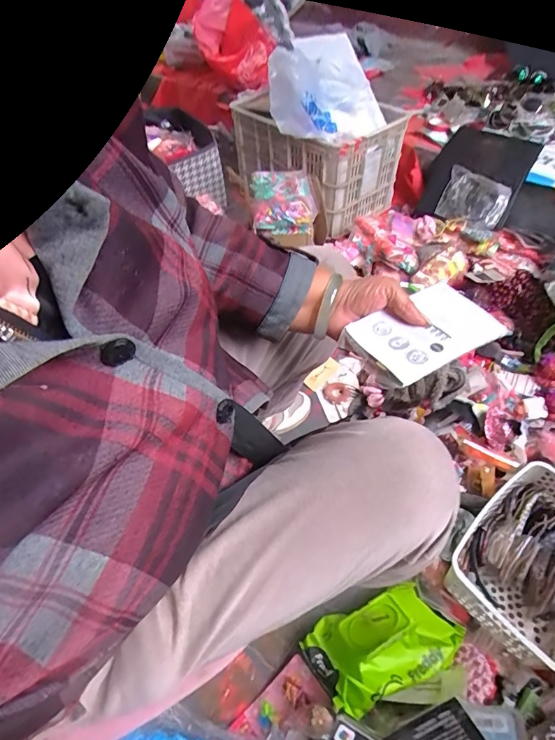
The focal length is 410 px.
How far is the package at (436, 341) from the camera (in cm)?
42.5
